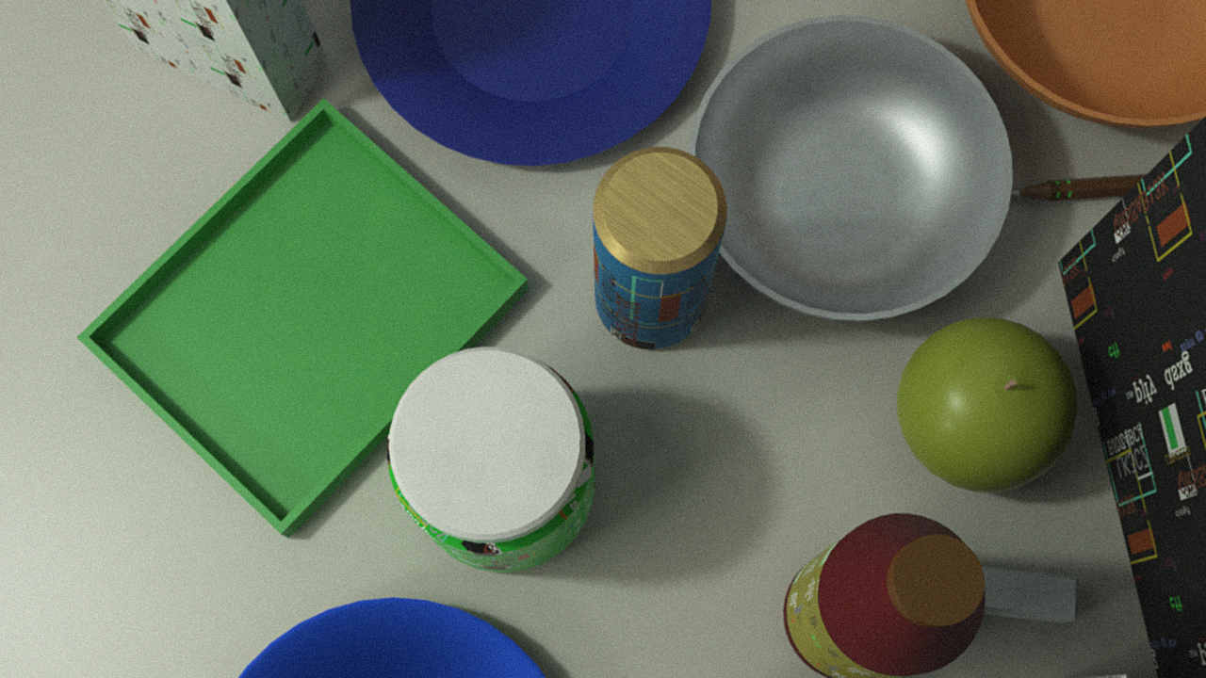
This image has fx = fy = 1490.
- How far is the can at [656, 245] from where the picture was taken?
Options: 0.055 m | 0.264 m | 0.578 m | 0.121 m
- 0.578 m
- What depth does the camera see the tray at [302, 314] at?
Options: 0.329 m | 1.036 m | 0.482 m | 0.707 m
- 0.707 m
- Does the block at [1030, 595] fall at a range of less than 2 m from the camera?
Options: No | Yes
- Yes
- Say the depth of point [300, 298].
Options: 7.531 m | 1.559 m | 3.426 m | 0.709 m
- 0.709 m
- Depth reading at the jar at [494, 459]?
Options: 0.581 m | 1.129 m | 2.194 m
- 0.581 m
- Range to point [1154, 419]?
Options: 0.627 m | 1.321 m
- 0.627 m
- So how far away from us is point [768, 277] in this picture?
Options: 0.449 m | 0.696 m | 0.290 m | 0.187 m
- 0.696 m
